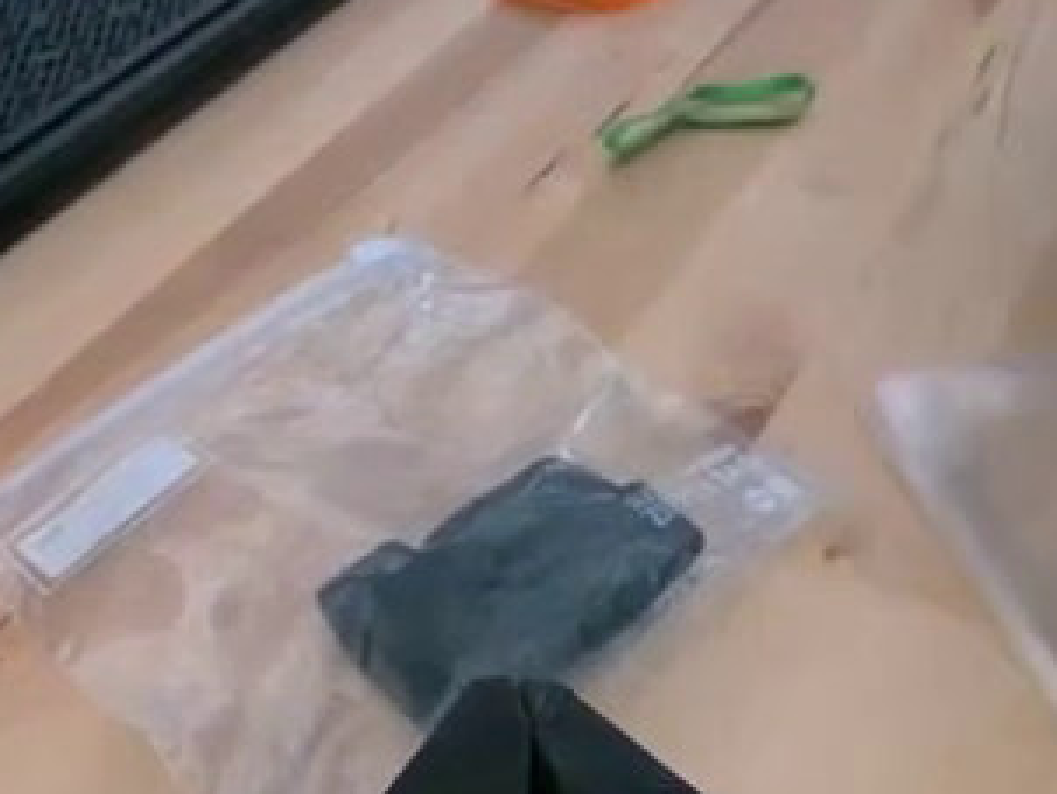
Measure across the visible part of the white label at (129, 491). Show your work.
Physical size ≈ 5.1 cm
Edge pixels: (21, 568), (190, 449)
Apparent size = sqrt((190 - 21)^2 + (568 - 449)^2) = 207 px
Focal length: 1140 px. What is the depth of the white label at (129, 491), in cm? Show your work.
Distance = focal length * physical size / apparent size = 1140 * 5.1 / 207 = 28.1 cm
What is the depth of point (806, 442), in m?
0.29
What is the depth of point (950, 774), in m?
0.23
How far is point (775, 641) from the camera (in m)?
0.25
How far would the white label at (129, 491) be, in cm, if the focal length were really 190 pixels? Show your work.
Distance = focal length * physical size / apparent size = 190 * 5.1 / 207 = 4.7 cm
